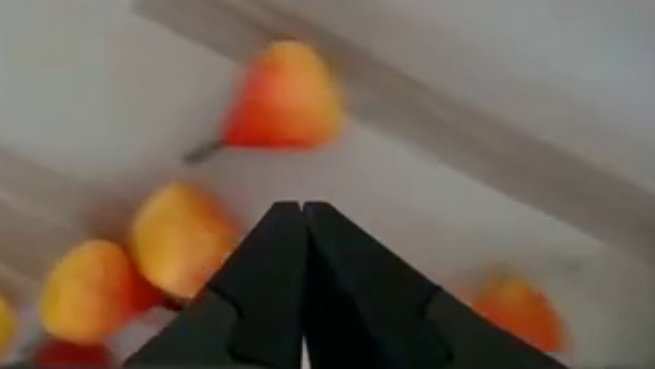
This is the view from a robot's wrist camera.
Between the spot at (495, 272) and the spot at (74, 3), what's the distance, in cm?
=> Approximately 15.7 centimetres.
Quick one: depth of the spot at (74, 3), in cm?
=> Approximately 17.9 centimetres.
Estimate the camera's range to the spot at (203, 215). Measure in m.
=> Approximately 0.191 metres.
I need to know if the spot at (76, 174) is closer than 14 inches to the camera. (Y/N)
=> Y.
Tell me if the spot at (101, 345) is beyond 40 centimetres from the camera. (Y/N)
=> N.
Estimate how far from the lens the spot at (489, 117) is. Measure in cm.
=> Approximately 21.3 centimetres.
